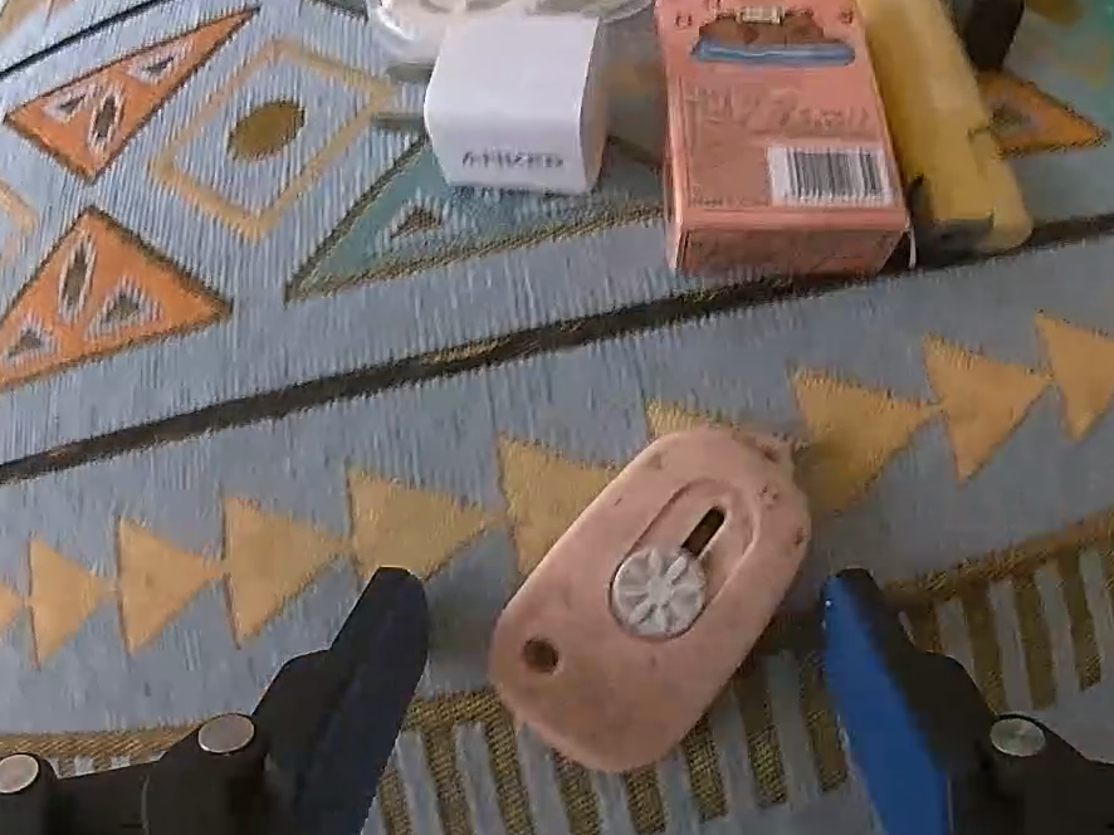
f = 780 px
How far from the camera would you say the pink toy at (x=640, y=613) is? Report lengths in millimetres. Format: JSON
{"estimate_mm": 112}
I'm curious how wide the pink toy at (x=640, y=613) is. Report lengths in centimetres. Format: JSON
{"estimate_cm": 3}
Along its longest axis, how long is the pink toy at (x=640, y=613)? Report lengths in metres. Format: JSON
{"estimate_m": 0.06}
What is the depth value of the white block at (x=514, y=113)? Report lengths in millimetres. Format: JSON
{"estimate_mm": 122}
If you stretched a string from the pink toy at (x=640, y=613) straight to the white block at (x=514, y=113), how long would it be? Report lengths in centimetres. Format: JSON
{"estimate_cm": 8}
